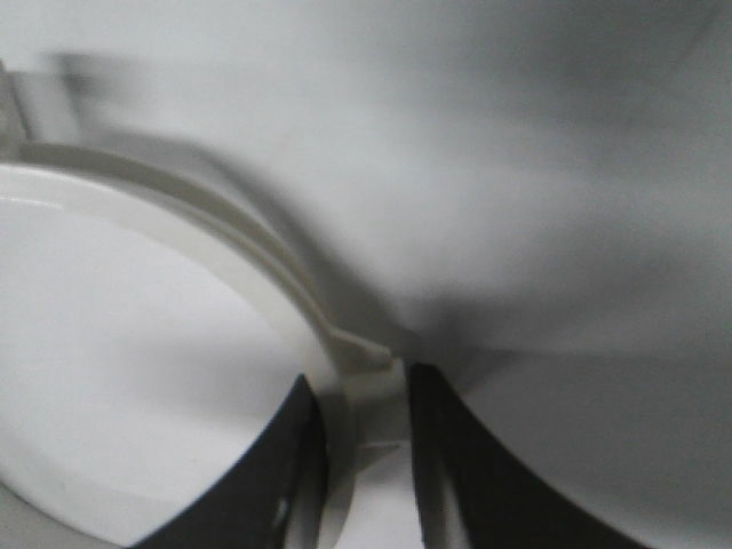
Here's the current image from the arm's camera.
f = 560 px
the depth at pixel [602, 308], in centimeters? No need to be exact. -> 11cm
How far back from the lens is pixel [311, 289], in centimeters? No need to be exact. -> 12cm
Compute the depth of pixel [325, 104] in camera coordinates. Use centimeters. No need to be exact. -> 10cm
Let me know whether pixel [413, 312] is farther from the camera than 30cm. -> no
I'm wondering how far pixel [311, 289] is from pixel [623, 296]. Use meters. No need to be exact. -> 0.06m
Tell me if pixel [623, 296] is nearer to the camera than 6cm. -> no
